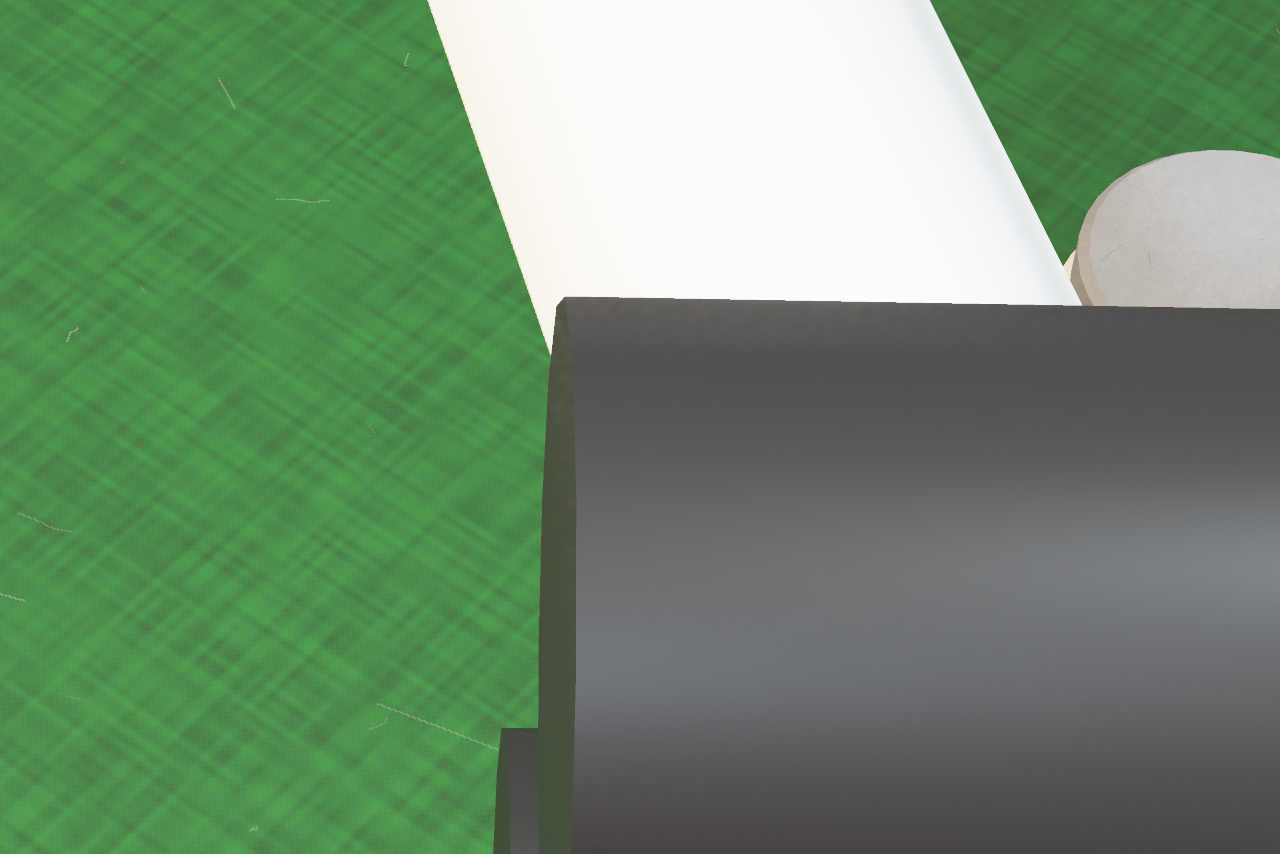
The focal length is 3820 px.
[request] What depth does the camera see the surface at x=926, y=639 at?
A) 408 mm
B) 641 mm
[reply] A
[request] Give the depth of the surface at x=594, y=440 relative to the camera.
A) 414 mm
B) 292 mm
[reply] A
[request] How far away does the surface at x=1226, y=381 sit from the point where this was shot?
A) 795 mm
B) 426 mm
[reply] B
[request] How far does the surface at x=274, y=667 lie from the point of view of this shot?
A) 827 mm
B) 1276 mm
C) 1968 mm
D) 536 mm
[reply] A
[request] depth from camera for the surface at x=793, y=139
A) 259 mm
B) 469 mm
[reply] B
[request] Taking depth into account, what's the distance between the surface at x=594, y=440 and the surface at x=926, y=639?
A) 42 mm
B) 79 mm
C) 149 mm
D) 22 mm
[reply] A
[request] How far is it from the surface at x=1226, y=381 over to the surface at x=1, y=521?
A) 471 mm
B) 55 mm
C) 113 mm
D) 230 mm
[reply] A
